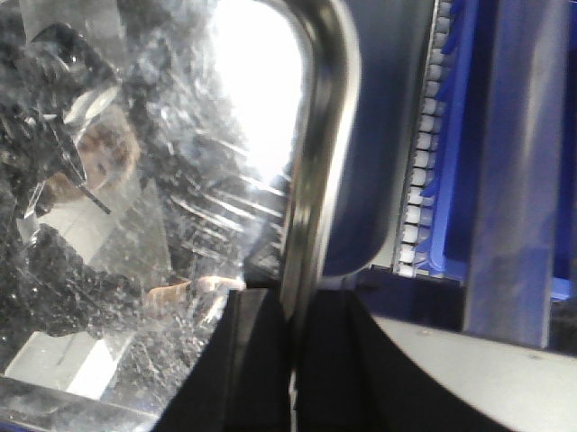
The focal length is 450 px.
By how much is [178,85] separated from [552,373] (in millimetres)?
183

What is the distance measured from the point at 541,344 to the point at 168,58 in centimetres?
19.2

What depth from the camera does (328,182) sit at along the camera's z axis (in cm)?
11.9

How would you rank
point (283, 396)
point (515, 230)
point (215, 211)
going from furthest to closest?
1. point (515, 230)
2. point (215, 211)
3. point (283, 396)

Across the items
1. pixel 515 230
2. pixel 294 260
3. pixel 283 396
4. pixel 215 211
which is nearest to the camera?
pixel 283 396

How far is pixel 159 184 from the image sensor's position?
0.163 m

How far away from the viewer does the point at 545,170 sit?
0.228 meters

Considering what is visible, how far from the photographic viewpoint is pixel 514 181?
22.6 centimetres

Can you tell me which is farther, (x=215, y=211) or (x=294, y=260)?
(x=215, y=211)

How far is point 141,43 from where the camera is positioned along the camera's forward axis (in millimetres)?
148

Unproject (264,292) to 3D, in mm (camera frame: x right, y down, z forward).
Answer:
(-6, 23, 111)

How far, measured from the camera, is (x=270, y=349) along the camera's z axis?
0.088 m

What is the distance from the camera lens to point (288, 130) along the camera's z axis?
14.1cm

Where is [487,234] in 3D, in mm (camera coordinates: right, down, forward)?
(100, 17, 225)

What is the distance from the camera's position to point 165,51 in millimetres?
150

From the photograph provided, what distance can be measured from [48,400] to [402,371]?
0.728 feet

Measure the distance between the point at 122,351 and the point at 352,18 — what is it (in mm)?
221

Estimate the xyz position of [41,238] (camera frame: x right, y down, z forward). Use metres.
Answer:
(-0.104, 0.016, 0.190)

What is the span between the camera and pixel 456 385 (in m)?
0.184

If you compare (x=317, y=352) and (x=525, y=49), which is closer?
(x=317, y=352)

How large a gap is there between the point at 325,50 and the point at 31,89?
4.51 inches

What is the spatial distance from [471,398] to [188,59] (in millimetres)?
169

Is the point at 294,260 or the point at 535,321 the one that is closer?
the point at 294,260
